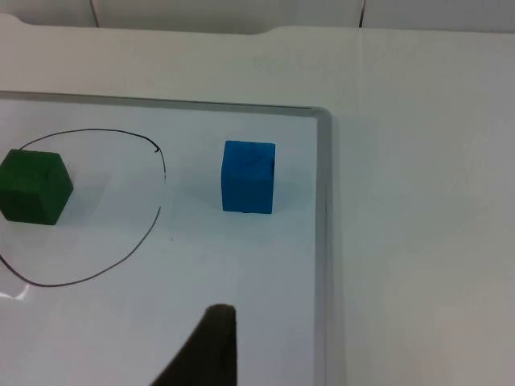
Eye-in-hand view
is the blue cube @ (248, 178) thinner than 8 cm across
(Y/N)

Y

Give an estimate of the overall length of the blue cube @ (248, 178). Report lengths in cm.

Approximately 6.8 cm

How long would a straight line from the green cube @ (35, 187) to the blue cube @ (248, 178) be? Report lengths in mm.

Approximately 187 mm

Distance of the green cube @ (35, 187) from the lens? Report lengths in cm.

Approximately 43.4 cm

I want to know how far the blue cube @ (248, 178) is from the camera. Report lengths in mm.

Approximately 442 mm

